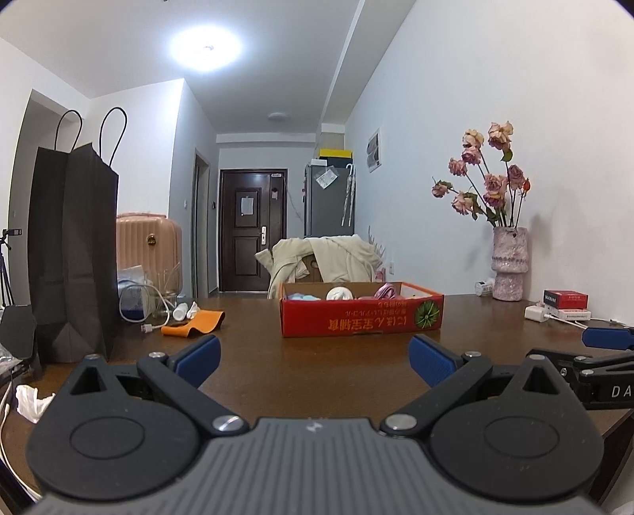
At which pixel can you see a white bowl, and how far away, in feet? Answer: Not in this picture.
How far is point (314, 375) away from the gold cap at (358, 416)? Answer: Not in this picture.
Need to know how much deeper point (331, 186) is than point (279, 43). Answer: 3.9 ft.
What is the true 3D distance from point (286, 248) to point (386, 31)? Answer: 6.2 ft.
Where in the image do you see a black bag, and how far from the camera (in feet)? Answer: (73, 258), 1.0 ft
